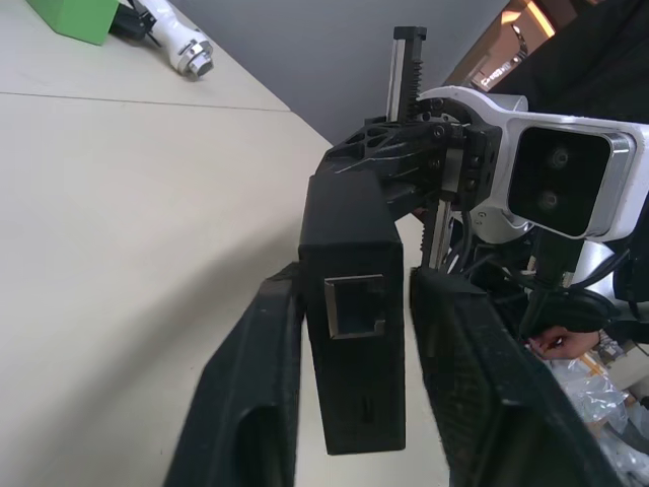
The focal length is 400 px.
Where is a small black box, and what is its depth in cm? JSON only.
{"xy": [349, 324], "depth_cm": 9.0}
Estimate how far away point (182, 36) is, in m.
0.446
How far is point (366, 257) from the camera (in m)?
0.084
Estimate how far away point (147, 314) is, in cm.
21.0
